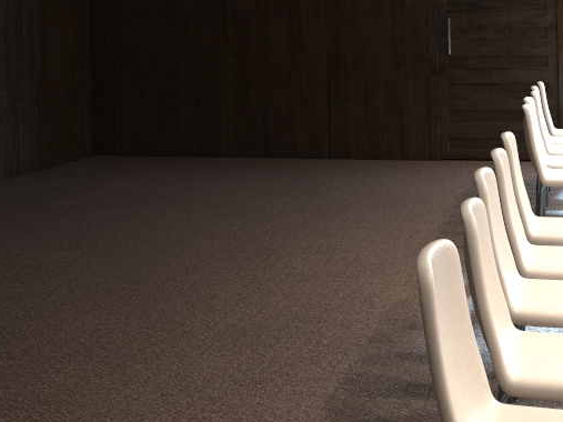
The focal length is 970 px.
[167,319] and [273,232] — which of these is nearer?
[167,319]

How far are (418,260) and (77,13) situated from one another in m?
9.15

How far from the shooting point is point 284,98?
10493mm

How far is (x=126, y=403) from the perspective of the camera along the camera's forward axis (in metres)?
3.94

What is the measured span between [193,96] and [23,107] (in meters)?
1.89

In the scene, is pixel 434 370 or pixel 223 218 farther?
pixel 223 218

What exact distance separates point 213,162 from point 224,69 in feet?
3.44

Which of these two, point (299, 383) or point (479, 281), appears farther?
point (299, 383)

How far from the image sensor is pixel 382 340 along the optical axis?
4.57 meters

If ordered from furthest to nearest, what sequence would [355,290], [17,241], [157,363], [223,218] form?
1. [223,218]
2. [17,241]
3. [355,290]
4. [157,363]

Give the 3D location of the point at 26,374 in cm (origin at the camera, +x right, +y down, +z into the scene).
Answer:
(-105, 66, 428)

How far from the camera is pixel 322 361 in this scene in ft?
14.2

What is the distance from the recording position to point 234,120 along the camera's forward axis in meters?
10.7

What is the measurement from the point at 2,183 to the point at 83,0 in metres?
2.55

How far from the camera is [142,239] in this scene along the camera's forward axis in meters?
6.80

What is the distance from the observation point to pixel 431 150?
10.1 metres

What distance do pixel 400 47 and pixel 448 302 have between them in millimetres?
7863

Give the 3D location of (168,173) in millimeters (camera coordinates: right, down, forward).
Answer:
(-1114, -373, 9741)

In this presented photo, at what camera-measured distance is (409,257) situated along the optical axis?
609 centimetres

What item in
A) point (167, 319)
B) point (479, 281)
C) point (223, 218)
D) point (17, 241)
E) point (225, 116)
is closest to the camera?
point (479, 281)

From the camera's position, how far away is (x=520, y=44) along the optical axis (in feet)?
31.8

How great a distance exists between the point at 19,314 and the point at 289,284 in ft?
4.67

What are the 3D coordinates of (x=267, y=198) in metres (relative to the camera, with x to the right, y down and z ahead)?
(-0.12, -0.11, 8.24)
